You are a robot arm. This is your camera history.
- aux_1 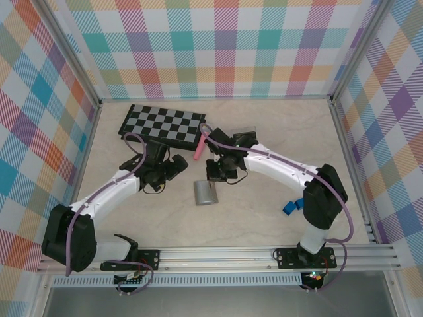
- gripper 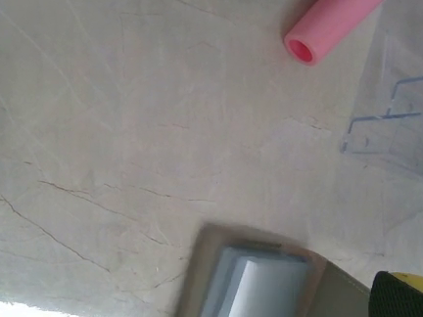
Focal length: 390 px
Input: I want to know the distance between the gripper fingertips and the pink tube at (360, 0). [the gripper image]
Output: 6.9 inches
